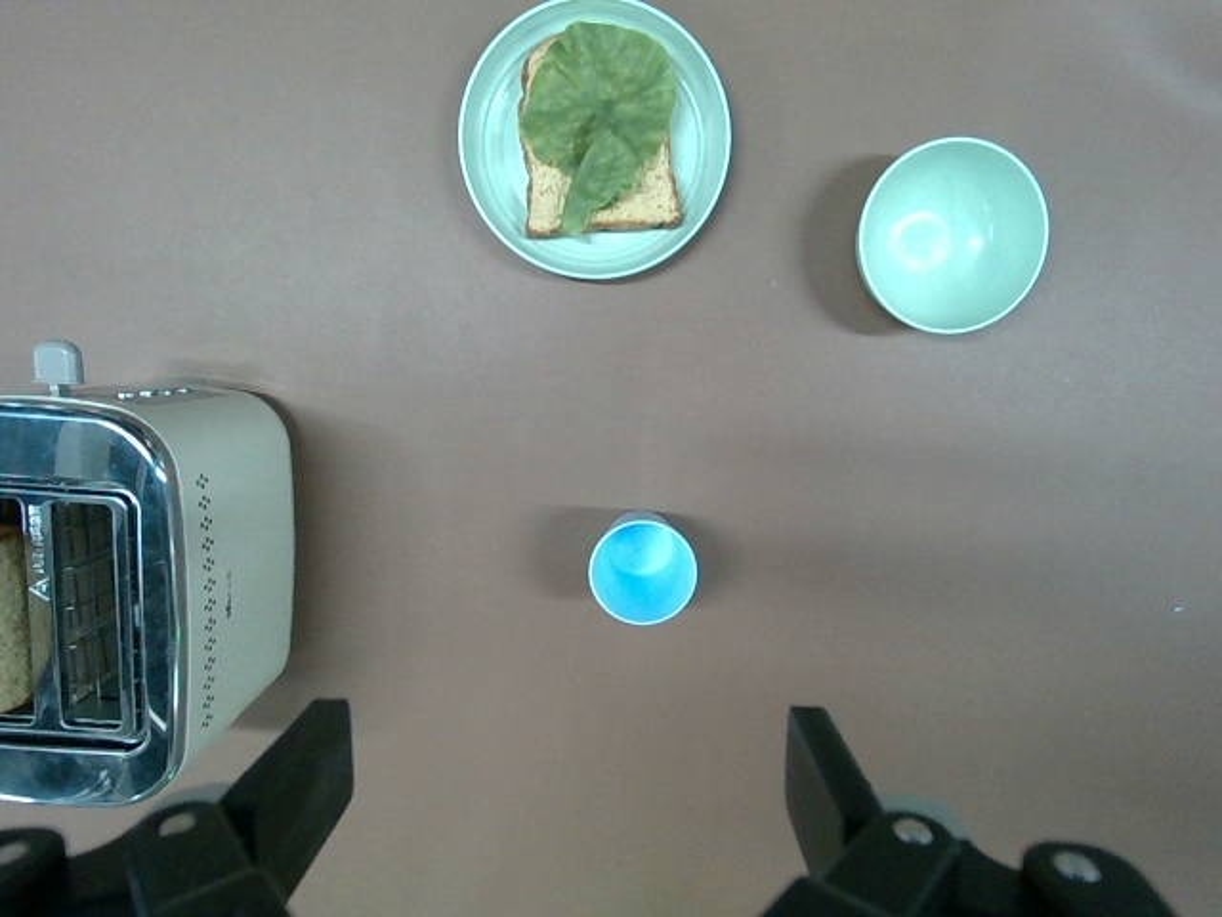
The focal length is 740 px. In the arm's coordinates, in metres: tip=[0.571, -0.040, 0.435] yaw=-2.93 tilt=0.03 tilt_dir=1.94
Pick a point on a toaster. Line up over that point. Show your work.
Toaster: pixel (146, 497)
Going straight down, the gripper lands at: (602, 480)
Error right in the picture ≈ -0.260 m
Error up in the picture ≈ 0.020 m, ignoring height (the point only appears below the landing spot because of the viewpoint)
Picture right, in the arm's axes = (cos(yaw), sin(yaw)) = (cos(-2.93), sin(-2.93)) = (-0.978, -0.210)
Picture up, in the arm's axes = (-sin(yaw), cos(yaw)) = (0.210, -0.978)
Move = error right × picture right + error up × picture up = -0.260 × (-0.978, -0.210) + 0.020 × (0.210, -0.978) = (0.258, 0.035) m
Target = tip + move = (0.571, -0.040) + (0.258, 0.035) = (0.829, -0.005) m
Length of the move = √(0.258² + 0.035²) = 0.260 m
Lined up before moving (within 0.02 m)? 0.260 ≥ 0.02, so no
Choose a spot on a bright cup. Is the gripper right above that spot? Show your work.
Bright cup: pixel (642, 564)
Going straight down, the gripper lands at: (602, 480)
Error right in the picture ≈ 0.031 m
Error up in the picture ≈ -0.066 m
Picture right, in the arm's axes = (cos(yaw), sin(yaw)) = (cos(-2.93), sin(-2.93)) = (-0.978, -0.210)
Picture up, in the arm's axes = (-sin(yaw), cos(yaw)) = (0.210, -0.978)
Move = error right × picture right + error up × picture up = 0.031 × (-0.978, -0.210) + (-0.066) × (0.210, -0.978) = (-0.044, 0.058) m
Target = tip + move = (0.571, -0.040) + (-0.044, 0.058) = (0.527, 0.018) m
Length of the move = √((-0.044)² + 0.058²) = 0.073 m
Lined up (within 0.02 m)? 0.073 ≥ 0.02, so no
